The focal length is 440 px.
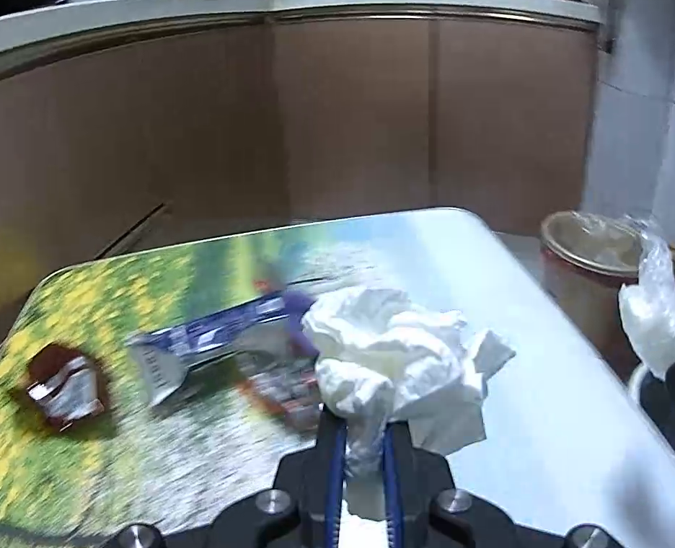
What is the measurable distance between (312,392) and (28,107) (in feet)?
1.65

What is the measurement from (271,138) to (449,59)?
1.781 ft

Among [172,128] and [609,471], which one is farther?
[172,128]

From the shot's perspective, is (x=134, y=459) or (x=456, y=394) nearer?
(x=456, y=394)

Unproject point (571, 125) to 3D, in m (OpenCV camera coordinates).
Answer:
(0.637, -0.420, 1.055)

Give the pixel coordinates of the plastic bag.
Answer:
(656,315)

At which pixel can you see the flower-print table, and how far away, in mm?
(32, 463), 266 mm

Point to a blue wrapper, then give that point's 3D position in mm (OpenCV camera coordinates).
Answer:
(220, 340), at (-87, 49, 319)

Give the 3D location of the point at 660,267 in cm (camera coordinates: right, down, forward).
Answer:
(14.7, -0.5, 16.4)

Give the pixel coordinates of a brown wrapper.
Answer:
(65,387)

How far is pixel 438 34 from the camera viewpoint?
3.362 feet

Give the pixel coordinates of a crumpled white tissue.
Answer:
[396, 358]

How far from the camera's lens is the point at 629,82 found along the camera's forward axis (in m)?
0.80

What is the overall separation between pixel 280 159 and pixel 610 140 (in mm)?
928

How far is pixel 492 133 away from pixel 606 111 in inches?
12.90

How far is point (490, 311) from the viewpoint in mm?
387

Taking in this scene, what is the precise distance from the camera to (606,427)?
262mm

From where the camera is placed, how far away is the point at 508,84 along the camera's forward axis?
3.433ft

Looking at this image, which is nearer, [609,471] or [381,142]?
[609,471]

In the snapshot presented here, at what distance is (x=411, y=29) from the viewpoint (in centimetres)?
103.8

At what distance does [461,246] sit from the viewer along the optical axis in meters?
0.49

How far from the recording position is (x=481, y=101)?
109.3cm
